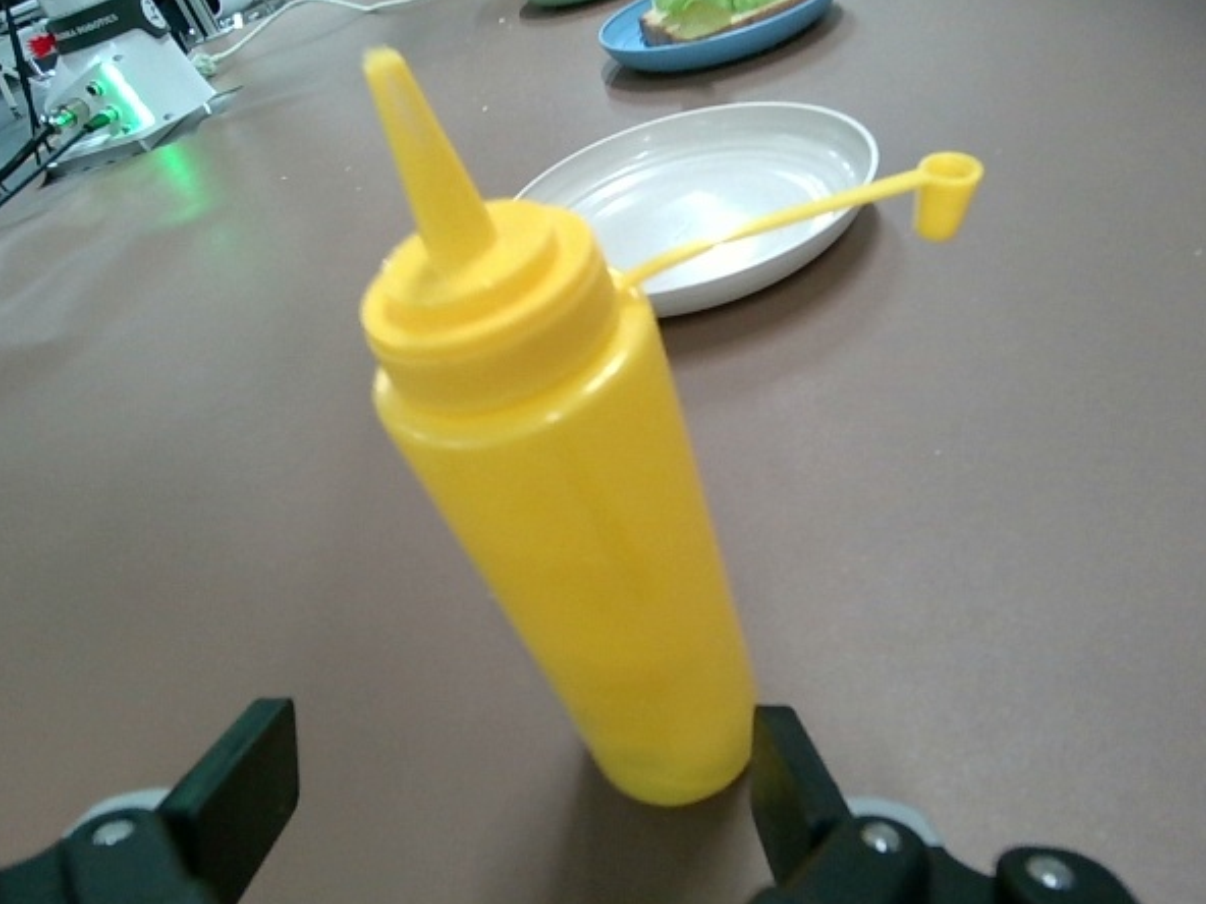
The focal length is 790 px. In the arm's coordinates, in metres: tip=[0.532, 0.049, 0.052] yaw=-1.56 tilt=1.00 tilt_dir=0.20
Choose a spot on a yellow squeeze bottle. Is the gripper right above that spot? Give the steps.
Yellow squeeze bottle: pixel (526, 400)
Where the gripper would land: (605, 829)
Offset right in the image ≈ 0.028 m (as if seen from straight overhead; perspective puts the point's pixel left of the landing spot)
Offset up in the image ≈ -0.002 m
Image right, in the arm's axes = (cos(yaw), sin(yaw)) = (cos(-1.56), sin(-1.56)) = (0.011, -1.000)
Image up, in the arm's axes = (-sin(yaw), cos(yaw)) = (1.000, 0.011)
Move = offset right * image right + offset up * image up = 0.028 * (0.011, -1.000) + (-0.002) * (1.000, 0.011) = (-0.002, -0.028) m
Target = tip + move = (0.532, 0.049) + (-0.002, -0.028) = (0.530, 0.021) m
Distance to move = sqrt((-0.002)^2 + (-0.028)^2) = 0.028 m
Lined up (within 0.02 m)? 0.028 >= 0.02, so no
